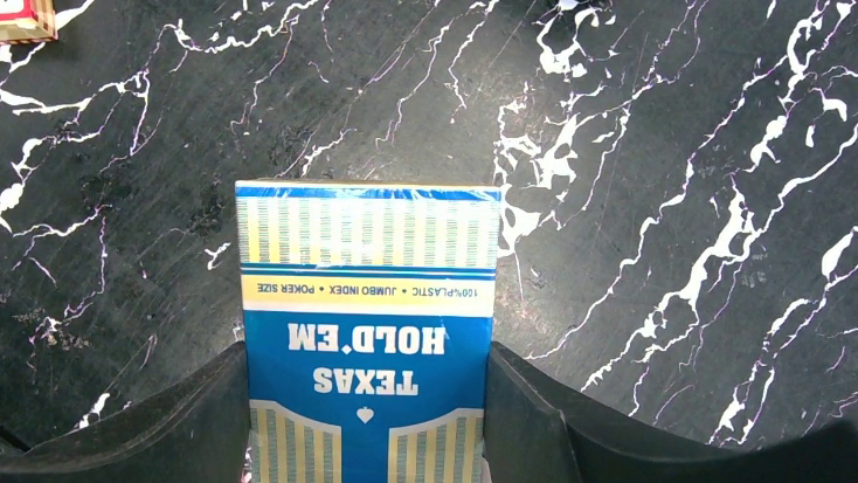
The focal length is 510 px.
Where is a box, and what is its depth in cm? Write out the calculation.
Position in the image: (368, 256)
Opposite edges: (246, 341), (489, 348)
Size in the image = √((489 - 246)² + (348 - 341)²) = 243 px
Actual size ≈ 6.3 cm
Distance from the camera = focal length · actual size / size in the image = 510 · 6.3 / 243 = 13.2 cm
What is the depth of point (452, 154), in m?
0.25
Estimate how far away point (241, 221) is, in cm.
12.6
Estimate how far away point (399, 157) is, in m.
0.25
